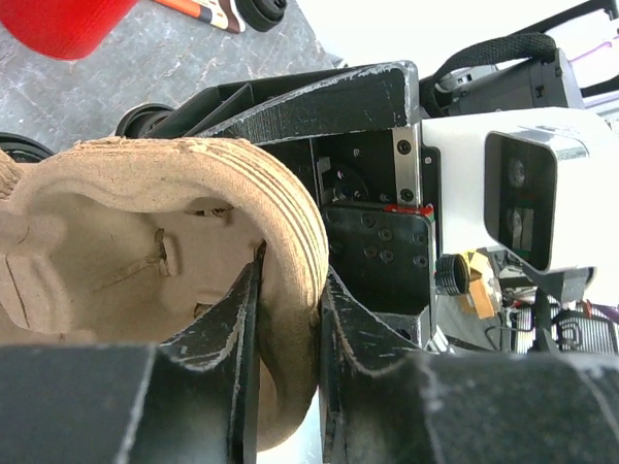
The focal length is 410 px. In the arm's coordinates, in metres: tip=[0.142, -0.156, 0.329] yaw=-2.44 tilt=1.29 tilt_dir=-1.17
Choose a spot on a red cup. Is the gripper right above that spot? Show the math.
Red cup: pixel (60, 12)
Spot straight below the gripper: (35, 308)
Offset right in the picture ≈ -0.041 m, ignoring height (the point only appears right of the landing spot because of the viewpoint)
Offset up in the picture ≈ 0.256 m
Picture right, in the arm's axes = (cos(yaw), sin(yaw)) = (cos(-2.44), sin(-2.44)) = (-0.764, -0.645)
Picture up, in the arm's axes = (-sin(yaw), cos(yaw)) = (0.645, -0.764)
Move = offset right × picture right + offset up × picture up = -0.041 × (-0.764, -0.645) + 0.256 × (0.645, -0.764) = (0.196, -0.169) m
Goal = tip + move = (0.142, -0.156) + (0.196, -0.169) = (0.338, -0.325) m
Length of the move = √(0.196² + (-0.169)²) = 0.259 m
Lined up (within 0.02 m)? 0.259 ≥ 0.02, so no
